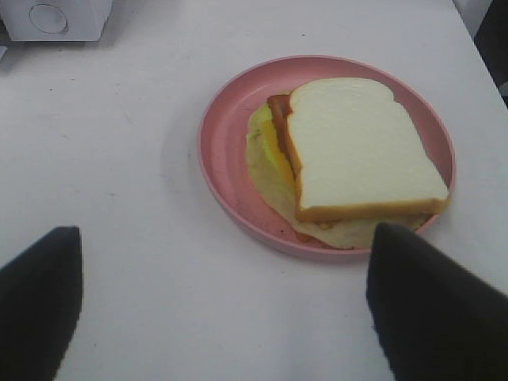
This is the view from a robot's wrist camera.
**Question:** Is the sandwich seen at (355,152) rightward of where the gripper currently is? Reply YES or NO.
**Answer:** YES

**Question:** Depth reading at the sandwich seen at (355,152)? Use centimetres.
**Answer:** 38.0 cm from the camera.

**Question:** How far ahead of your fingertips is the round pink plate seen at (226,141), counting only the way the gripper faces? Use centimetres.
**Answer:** 30.9 cm or so.

